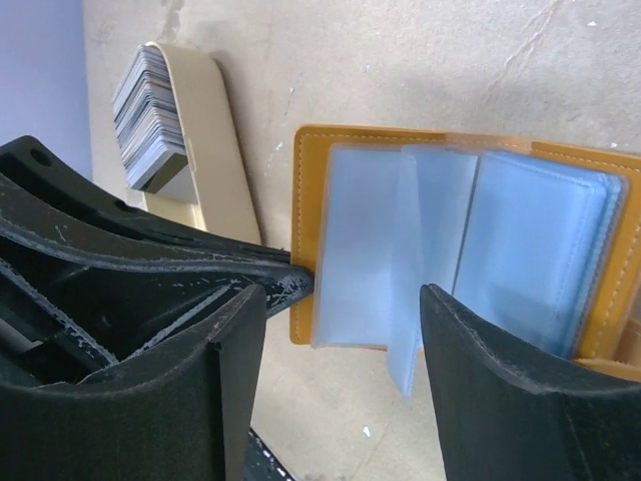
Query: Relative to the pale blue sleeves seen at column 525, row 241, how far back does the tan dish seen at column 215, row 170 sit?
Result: By about 170 millimetres.
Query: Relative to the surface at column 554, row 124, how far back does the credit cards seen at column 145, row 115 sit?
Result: By about 147 millimetres.
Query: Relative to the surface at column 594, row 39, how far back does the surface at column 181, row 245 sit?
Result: By about 36 millimetres.
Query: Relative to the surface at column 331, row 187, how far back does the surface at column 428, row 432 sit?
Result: By about 57 millimetres.
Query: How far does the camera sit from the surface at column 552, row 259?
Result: I'd estimate 118 millimetres.
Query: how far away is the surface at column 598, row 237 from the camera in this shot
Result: Depth: 109 millimetres.
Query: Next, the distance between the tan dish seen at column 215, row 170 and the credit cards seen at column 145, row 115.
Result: roughly 61 millimetres
